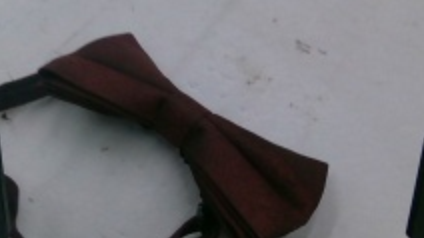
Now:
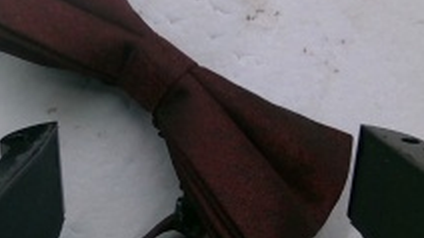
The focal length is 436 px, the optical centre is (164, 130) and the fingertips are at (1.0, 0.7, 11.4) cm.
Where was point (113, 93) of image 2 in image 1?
[150, 135]
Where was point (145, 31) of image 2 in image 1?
[173, 89]
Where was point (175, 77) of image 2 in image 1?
[195, 120]
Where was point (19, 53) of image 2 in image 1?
[87, 105]
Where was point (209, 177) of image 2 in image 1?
[220, 183]
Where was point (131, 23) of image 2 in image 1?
[163, 84]
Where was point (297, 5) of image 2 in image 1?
[284, 73]
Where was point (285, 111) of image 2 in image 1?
[275, 145]
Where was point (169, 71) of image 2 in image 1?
[191, 116]
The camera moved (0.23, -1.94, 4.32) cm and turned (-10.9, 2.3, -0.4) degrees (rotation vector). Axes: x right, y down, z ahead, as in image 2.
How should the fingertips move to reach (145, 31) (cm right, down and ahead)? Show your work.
Match in image 1: (173, 89)
Lens distortion: small
Without the rotation = (173, 89) rotated by (10.9, -2.3, 0.4) degrees = (156, 3)
Parallax in y = 3 - 31 = -28 px
Pixels from centre = 3 - 130 = -127 px
Depth = (focal length * move down - pixels from centre * move ahead) / parallax = (436 * (-1.94) - (-127) * 4.32) / (-28) = (-845.84 - (-548.64)) / (-28) = -297.2 / (-28) = 10.6 cm
Right of the camera = (x - centre x) * depth / focal length = (145 - 164) * 10.6 / 436 = -0.5 cm
Down from the camera = (y - centre y) * depth / focal length = (31 - 130) * 10.6 / 436 = -2.4 cm
Offset = (right, down, depth) - fingertips = (-0.5, -2.4, 10.6) - (1.0, 0.7, 11.4) = (-1.5, -3.1, -0.8) cm
Between the fingers? no
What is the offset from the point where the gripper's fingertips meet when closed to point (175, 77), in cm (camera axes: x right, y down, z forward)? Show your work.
Match in image 1: (195, 120)
Lens distortion: small
Without the rotation = (195, 120) rotated by (10.9, -2.3, 0.4) degrees = (178, 36)
Parallax in y = 36 - 77 = -41 px
Pixels from centre = 36 - 130 = -94 px
Depth = (focal length * move down - pixels from centre * move ahead) / parallax = (436 * (-1.94) - (-94) * 4.32) / (-41) = (-845.84 - (-406.08)) / (-41) = -439.76 / (-41) = 10.7 cm
Right of the camera = (x - centre x) * depth / focal length = (175 - 164) * 10.7 / 436 = 0.3 cm
Down from the camera = (y - centre y) * depth / focal length = (77 - 130) * 10.7 / 436 = -1.3 cm
Offset = (right, down, depth) - fingertips = (0.3, -1.3, 10.7) - (1.0, 0.7, 11.4) = (-0.7, -2.0, -0.7) cm
Between the fingers? no
